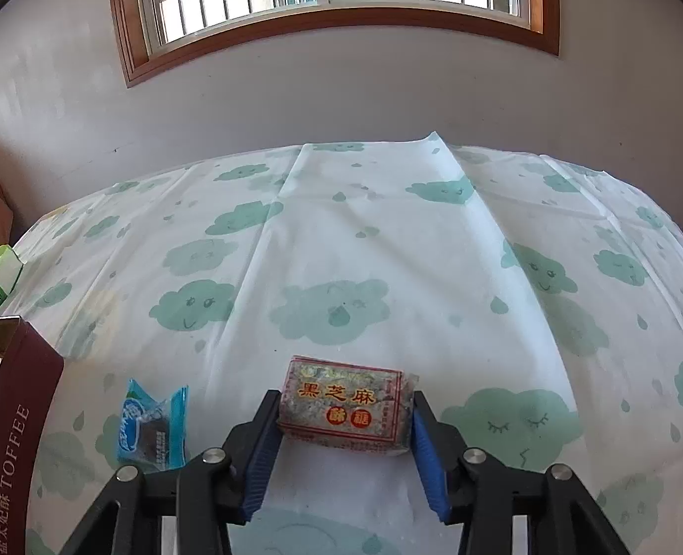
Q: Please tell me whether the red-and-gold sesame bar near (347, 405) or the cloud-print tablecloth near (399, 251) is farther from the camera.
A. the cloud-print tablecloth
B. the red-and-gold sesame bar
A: A.
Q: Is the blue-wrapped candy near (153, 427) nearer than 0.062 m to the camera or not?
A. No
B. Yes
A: A.
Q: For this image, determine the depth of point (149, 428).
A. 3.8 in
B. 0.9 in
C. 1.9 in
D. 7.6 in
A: A.
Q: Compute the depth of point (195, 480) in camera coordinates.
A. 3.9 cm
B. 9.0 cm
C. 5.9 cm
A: C.
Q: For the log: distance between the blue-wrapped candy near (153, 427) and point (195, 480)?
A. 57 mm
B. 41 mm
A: A.
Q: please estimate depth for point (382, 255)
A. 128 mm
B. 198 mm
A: B.
